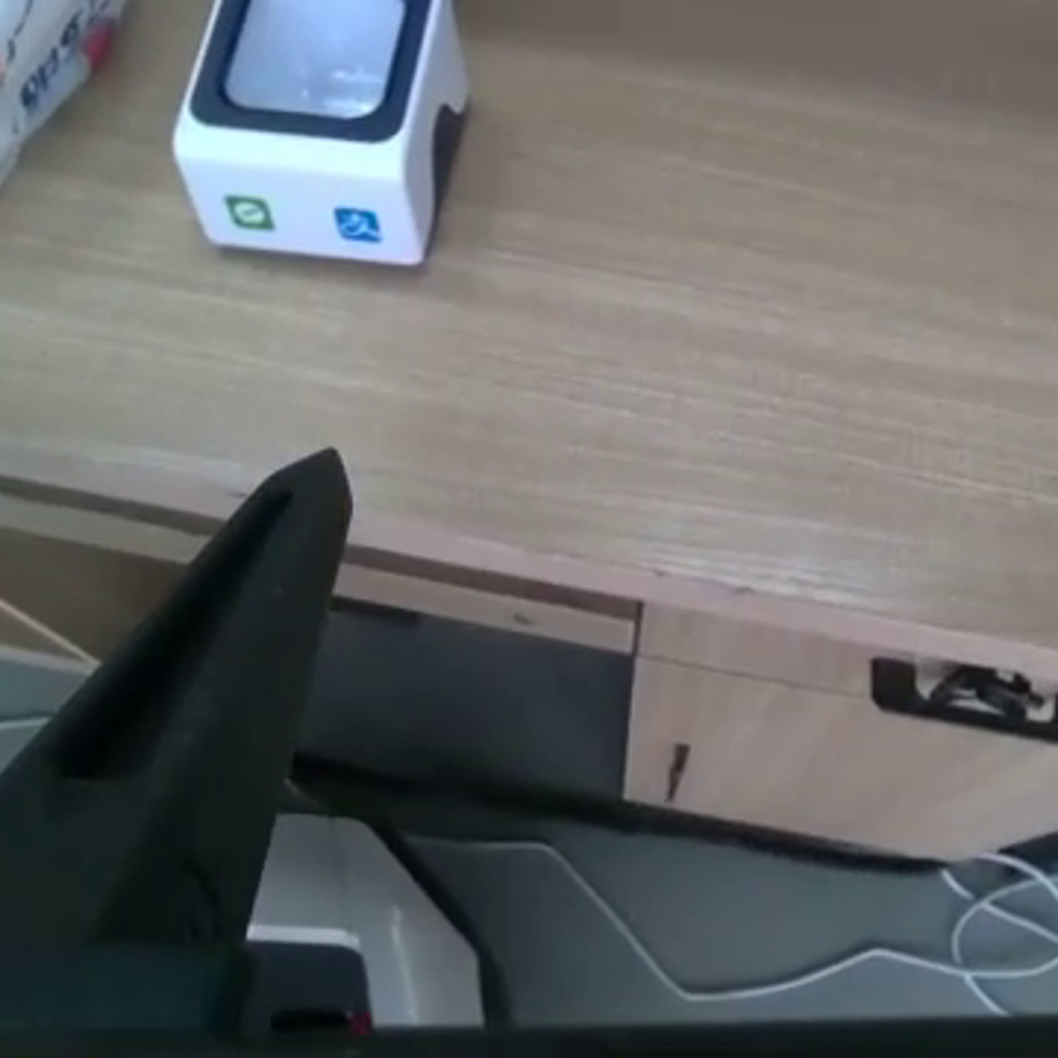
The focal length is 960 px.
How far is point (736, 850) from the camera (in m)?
1.161
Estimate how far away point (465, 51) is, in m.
0.476
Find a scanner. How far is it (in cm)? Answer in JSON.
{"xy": [318, 119], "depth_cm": 37.0}
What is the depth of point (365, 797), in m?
1.014
